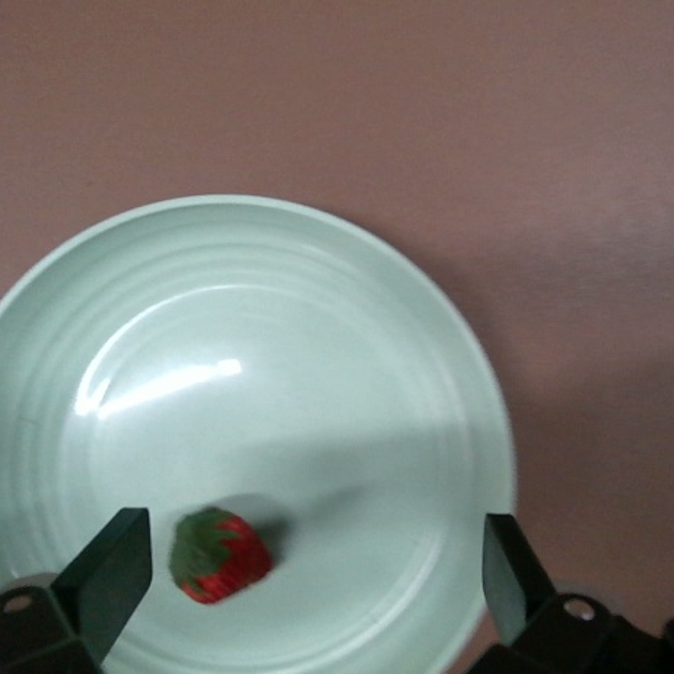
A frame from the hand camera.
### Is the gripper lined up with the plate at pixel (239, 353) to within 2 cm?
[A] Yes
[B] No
[B]

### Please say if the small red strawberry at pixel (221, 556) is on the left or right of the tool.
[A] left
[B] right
[A]

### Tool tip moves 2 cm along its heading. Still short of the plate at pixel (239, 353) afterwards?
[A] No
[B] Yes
[B]

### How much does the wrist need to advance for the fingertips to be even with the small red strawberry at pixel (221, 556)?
2.3 cm

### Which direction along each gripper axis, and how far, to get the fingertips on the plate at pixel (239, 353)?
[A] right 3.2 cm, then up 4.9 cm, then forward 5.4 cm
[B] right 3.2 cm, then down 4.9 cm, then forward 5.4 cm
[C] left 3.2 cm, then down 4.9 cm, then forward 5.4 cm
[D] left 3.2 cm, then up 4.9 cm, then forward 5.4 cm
[D]

